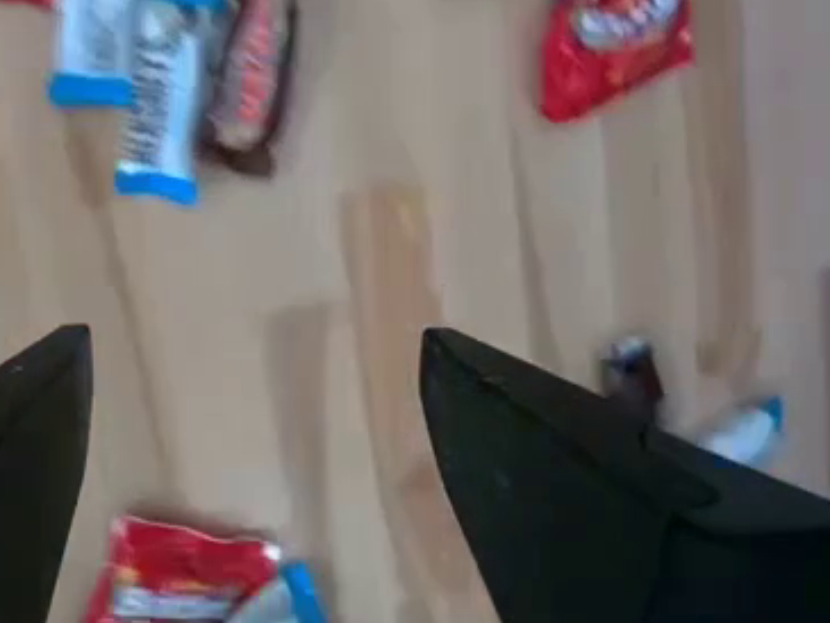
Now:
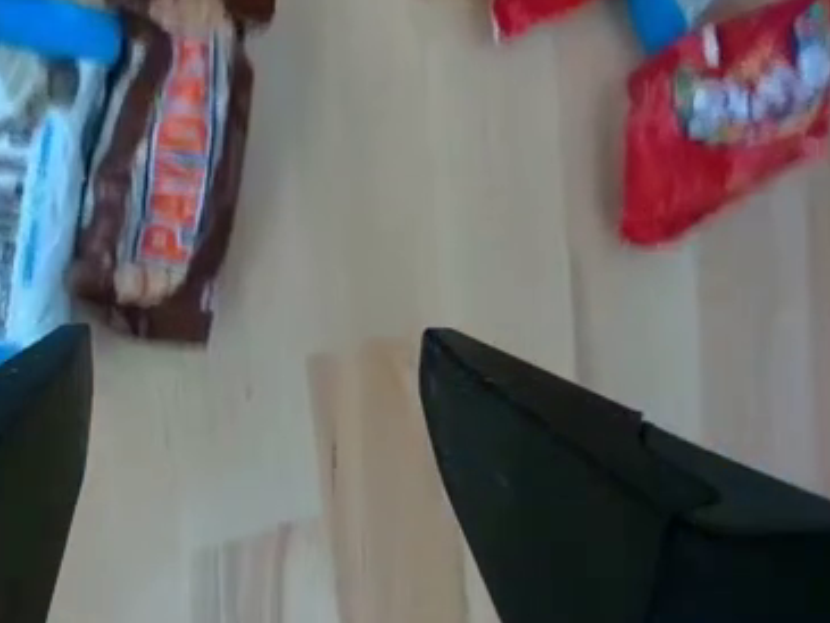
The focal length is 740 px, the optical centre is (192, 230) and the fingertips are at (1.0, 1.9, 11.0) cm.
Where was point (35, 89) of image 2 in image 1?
[173, 23]
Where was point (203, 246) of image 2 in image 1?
[269, 115]
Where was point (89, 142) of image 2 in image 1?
[204, 53]
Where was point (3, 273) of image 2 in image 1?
[158, 130]
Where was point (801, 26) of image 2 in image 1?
out of view
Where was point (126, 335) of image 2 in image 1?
[227, 168]
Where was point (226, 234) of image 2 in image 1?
[284, 107]
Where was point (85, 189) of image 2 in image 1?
[204, 79]
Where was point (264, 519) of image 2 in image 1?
[311, 298]
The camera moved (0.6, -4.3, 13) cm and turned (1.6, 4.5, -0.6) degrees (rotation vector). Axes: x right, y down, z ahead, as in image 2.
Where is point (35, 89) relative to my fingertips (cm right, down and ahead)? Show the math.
Match in image 1: (173, 23)
Lens distortion: small
Corrected for the turn = (173, 23) rotated by (-1.6, -4.5, 0.6) degrees = (117, 44)
Parallax in x = 117 - 35 = 82 px
Pixels from centre = 117 - 192 = -75 px
Depth = (focal length * move right - pixels from centre * move ahead) / parallax = (740 * 0.6 - (-75) * 13) / 82 = (444 - (-975)) / 82 = 1419 / 82 = 17.3 cm
Right of the camera = (x - centre x) * depth / focal length = (35 - 192) * 17.3 / 740 = -3.7 cm
Down from the camera = (y - centre y) * depth / focal length = (89 - 230) * 17.3 / 740 = -3.3 cm
From the fingertips = (right, down, depth) - fingertips = (-3.7, -3.3, 17.3) - (1.0, 1.9, 11.0) = (-4.7, -5.2, 6.3) cm
Would the fingertips close on that exact spot? no
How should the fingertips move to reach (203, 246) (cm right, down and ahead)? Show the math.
Match in image 1: (269, 115)
Lens distortion: small
Corrected for the turn = (269, 115) rotated by (-1.6, -4.5, 0.6) degrees = (211, 137)
Parallax in y = 137 - 246 = -109 px
Pixels from centre = 137 - 230 = -93 px
Depth = (focal length * move down - pixels from centre * move ahead) / parallax = (740 * (-4.3) - (-93) * 13) / (-109) = (-3182 - (-1209)) / (-109) = -1973 / (-109) = 18.1 cm
Right of the camera = (x - centre x) * depth / focal length = (203 - 192) * 18.1 / 740 = 0.3 cm
Down from the camera = (y - centre y) * depth / focal length = (246 - 230) * 18.1 / 740 = 0.4 cm
From the fingertips = (right, down, depth) - fingertips = (0.3, 0.4, 18.1) - (1.0, 1.9, 11.0) = (-0.7, -1.5, 7.1) cm
Would the fingertips close on that exact spot? no
